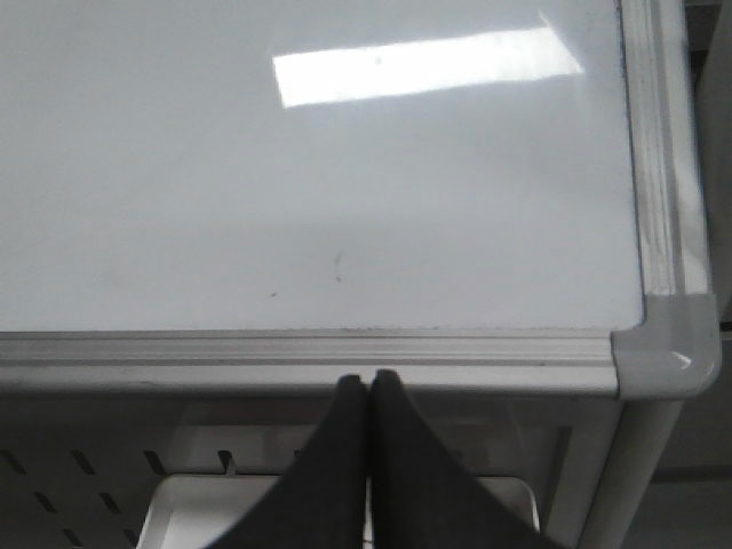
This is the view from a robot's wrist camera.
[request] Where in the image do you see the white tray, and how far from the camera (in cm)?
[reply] [183, 503], 30.1cm
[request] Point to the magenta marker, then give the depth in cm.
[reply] I can't spot any magenta marker.
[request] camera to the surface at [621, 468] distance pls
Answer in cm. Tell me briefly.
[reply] Roughly 20.9cm from the viewpoint.
